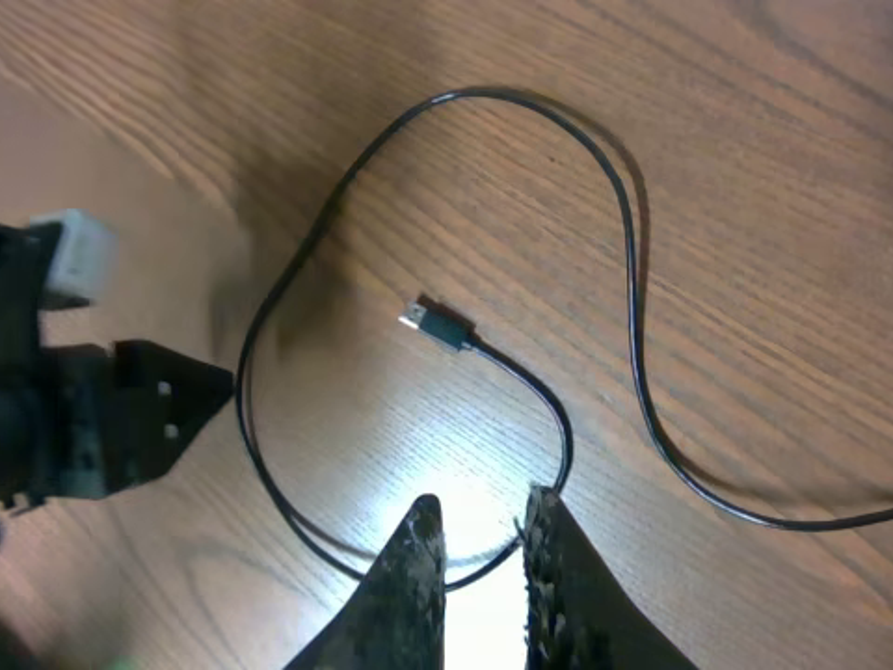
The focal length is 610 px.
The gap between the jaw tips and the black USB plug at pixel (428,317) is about 26 centimeters.
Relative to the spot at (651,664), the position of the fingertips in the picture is higher.
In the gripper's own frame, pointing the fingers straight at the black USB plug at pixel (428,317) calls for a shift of 3 centimeters to the left and 7 centimeters down.
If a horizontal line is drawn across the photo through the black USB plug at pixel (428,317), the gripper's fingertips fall below it.
